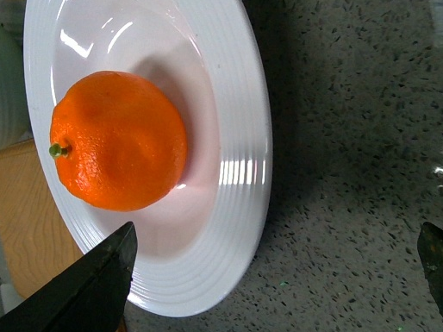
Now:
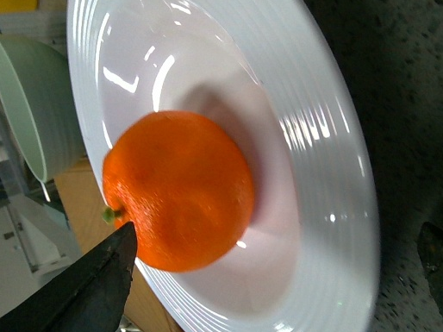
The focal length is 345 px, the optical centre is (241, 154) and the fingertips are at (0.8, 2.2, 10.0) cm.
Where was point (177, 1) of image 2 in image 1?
out of view
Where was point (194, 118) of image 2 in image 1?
[140, 79]
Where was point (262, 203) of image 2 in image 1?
[192, 161]
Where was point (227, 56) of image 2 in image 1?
[176, 31]
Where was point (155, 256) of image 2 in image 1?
[96, 185]
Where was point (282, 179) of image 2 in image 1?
[210, 139]
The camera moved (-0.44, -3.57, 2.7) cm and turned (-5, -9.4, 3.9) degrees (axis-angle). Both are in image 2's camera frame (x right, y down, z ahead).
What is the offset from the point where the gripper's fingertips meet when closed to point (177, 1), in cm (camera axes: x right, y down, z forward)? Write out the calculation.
In image 1: out of view, so can't triangulate
Estimated depth ≈ 13.3 cm
Right of the camera = (x − centre x) × depth ÷ focal length = (177 − 241) × 13.3 ÷ 345 = -2.5 cm
Down from the camera = (y − centre y) × depth ÷ focal length = (1 − 154) × 13.3 ÷ 345 = -5.9 cm
From the fingertips = (right, down, depth) − fingertips = (-2.5, -5.9, 13.3) − (0.8, 2.2, 10.0) = (-3.3, -8.1, 3.3) cm
Between the fingers? no
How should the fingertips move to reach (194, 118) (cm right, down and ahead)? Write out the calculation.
In image 1: (140, 79)
Lens distortion: small
With the camera's turn undone = (140, 79) rotated by (5, 9.4, -3.9) degrees = (192, 55)
Disparity in y = 55 − 118 = -63 px
Pixels from centre = 55 − 154 = -99 px
Depth = (focal length × move down − pixels from centre × move ahead) ÷ disparity = (345 × (-3.57) − (-99) × 2.7) ÷ (-63) = (-1231.65 − (-267.3)) ÷ (-63) = -964.35 ÷ (-63) = 15.3 cm
Right of the camera = (x − centre x) × depth ÷ focal length = (194 − 241) × 15.3 ÷ 345 = -2.1 cm
Down from the camera = (y − centre y) × depth ÷ focal length = (118 − 154) × 15.3 ÷ 345 = -1.6 cm
From the fingertips = (right, down, depth) − fingertips = (-2.1, -1.6, 15.3) − (0.8, 2.2, 10.0) = (-2.9, -3.8, 5.3) cm
Between the fingers? no
